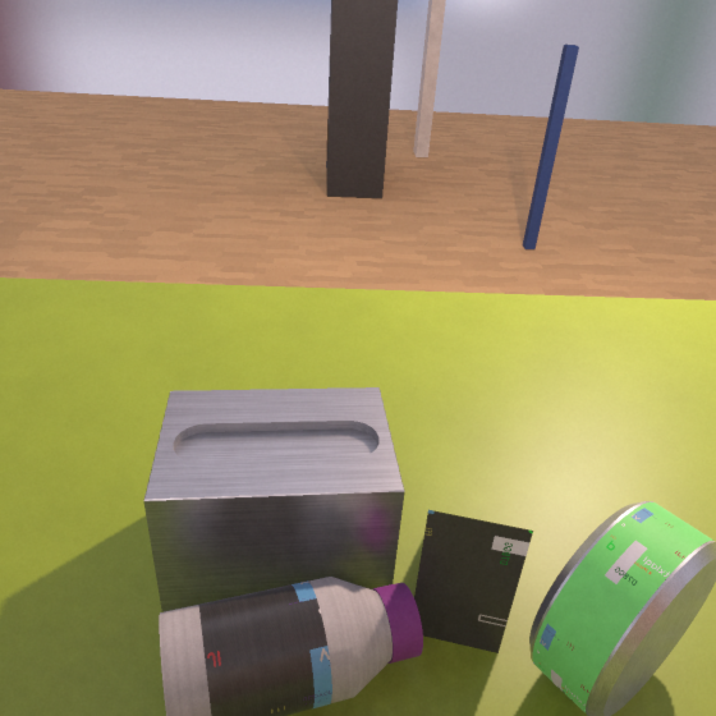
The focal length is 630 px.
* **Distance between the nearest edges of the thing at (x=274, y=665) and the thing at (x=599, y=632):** 4 centimeters
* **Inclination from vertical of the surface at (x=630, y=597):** 52 deg
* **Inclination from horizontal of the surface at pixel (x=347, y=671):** 67 deg
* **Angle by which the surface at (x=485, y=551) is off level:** 90 deg
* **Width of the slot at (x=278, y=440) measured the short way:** 3 centimeters
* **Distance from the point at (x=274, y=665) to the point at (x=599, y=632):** 12 centimeters
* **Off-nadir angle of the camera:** 58 deg
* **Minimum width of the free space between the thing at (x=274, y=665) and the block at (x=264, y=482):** 1 centimeter
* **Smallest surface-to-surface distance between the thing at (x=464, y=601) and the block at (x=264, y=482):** 1 centimeter
